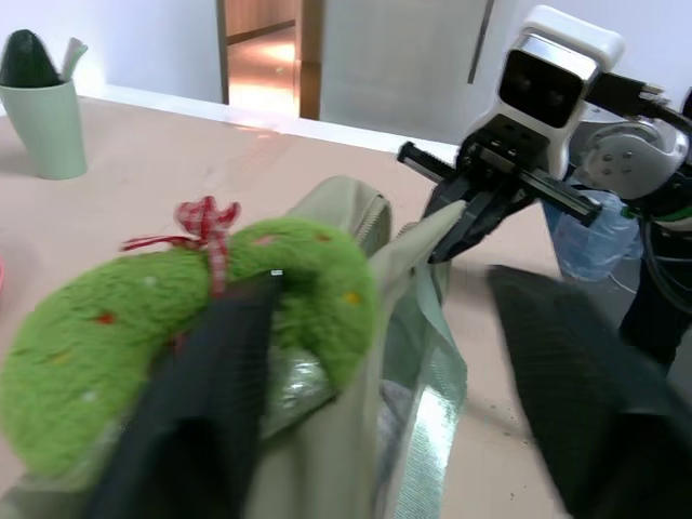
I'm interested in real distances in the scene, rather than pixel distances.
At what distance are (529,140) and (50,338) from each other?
0.22 m

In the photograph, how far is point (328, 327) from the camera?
0.333 ft

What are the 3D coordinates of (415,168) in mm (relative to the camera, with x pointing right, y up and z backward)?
(43, 58, -267)

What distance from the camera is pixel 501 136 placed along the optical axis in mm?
226

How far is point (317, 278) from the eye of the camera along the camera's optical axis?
0.10 meters

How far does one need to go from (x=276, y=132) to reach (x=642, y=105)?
0.53m

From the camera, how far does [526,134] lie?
0.22 metres

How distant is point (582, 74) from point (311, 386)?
180 mm

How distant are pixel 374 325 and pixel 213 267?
0.04 m

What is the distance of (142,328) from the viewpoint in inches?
3.61

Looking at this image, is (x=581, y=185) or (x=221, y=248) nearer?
(x=221, y=248)

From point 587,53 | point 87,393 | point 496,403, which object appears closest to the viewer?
point 87,393

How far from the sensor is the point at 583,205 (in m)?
0.22

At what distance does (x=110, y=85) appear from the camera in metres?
0.76

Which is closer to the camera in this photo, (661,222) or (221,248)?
(221,248)

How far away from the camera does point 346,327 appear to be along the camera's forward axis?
0.10 meters

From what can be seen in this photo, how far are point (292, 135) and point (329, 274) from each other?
583 millimetres

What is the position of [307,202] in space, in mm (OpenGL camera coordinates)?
(-17, 25, -183)

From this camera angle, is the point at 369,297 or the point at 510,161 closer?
the point at 369,297

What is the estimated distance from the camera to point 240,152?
0.58m

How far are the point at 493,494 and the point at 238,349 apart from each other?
0.23 meters

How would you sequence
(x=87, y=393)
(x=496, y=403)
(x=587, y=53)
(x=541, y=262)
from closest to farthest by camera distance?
(x=87, y=393), (x=587, y=53), (x=496, y=403), (x=541, y=262)

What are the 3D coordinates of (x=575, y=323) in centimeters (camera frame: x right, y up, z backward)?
(3.9, -1.1, -7.3)
